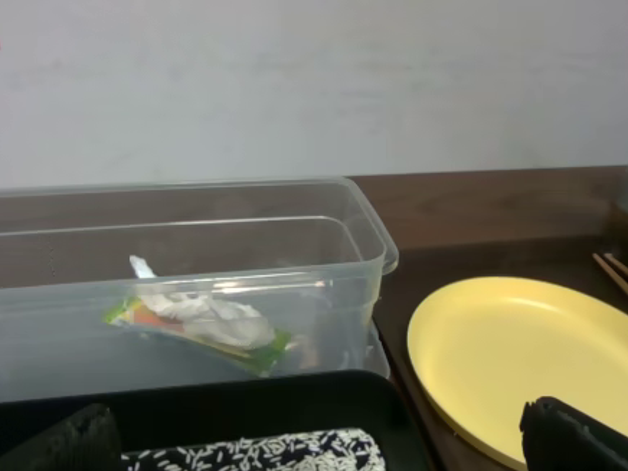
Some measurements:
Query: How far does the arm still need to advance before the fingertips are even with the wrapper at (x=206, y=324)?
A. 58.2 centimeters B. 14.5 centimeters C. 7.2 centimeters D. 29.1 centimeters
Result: B
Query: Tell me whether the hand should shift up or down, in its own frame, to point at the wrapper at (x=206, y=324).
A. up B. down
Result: B
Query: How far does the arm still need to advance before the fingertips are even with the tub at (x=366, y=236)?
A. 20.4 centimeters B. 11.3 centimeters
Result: A
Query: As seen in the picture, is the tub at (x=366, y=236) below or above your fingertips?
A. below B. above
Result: B
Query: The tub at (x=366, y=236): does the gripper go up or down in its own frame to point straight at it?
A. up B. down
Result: B
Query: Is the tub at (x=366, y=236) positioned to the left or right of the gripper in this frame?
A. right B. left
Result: A
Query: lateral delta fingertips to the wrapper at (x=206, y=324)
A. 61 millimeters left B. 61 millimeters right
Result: A
